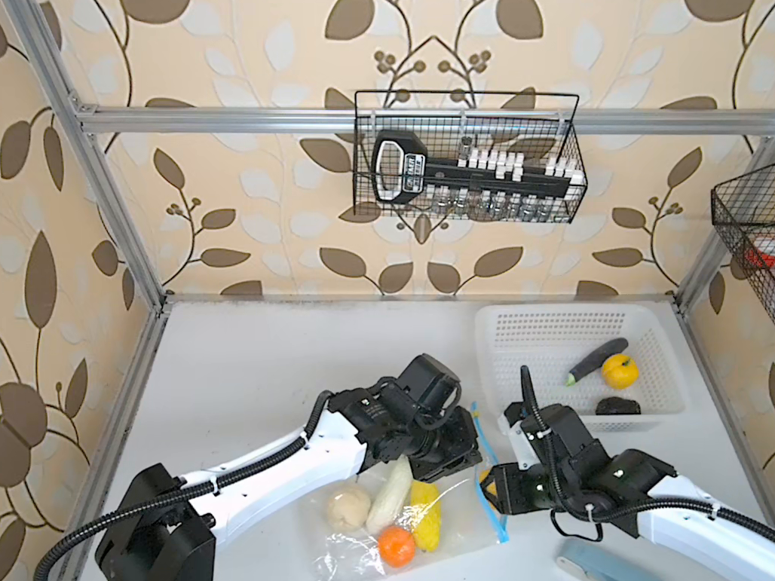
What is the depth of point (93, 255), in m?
1.037
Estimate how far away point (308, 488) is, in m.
0.541
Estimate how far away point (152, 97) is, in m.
0.922
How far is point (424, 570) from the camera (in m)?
0.851
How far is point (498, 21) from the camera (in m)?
0.831
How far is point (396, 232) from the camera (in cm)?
113.4
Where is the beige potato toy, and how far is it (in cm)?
(349, 509), 87.1 cm
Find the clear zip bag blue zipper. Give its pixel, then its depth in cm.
(387, 522), 87.8 cm
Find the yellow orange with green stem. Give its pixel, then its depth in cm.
(620, 371), 102.5 cm
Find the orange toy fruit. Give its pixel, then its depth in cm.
(397, 545), 83.6 cm
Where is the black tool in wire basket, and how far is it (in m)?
(405, 169), 0.855 m
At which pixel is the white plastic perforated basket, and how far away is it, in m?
(574, 356), 1.120 m
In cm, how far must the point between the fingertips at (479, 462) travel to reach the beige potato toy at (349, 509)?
22.4
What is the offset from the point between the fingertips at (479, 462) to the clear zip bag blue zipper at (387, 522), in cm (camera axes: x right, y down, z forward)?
-13.2, 11.1, 8.1
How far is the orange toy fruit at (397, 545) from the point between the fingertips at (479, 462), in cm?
18.0
